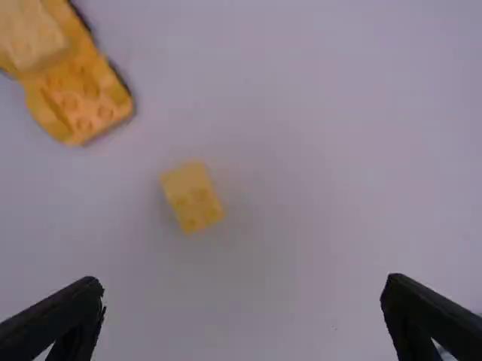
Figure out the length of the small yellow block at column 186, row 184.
5 cm

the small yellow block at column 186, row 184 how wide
3 cm

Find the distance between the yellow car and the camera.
19 cm

